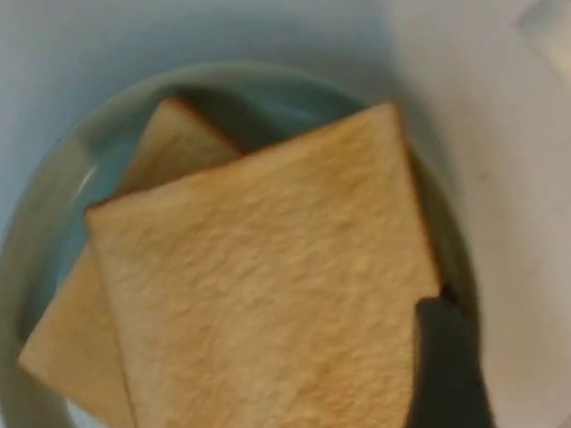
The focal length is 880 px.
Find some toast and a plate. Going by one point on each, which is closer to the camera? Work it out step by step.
Toast: pixel (266, 255), depth ≈ 29.7 cm
Plate: pixel (266, 102), depth ≈ 33.5 cm
Depths: 29.7 < 33.5
Answer: toast
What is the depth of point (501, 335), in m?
0.309
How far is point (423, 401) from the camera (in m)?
0.089
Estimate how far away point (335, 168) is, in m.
0.291
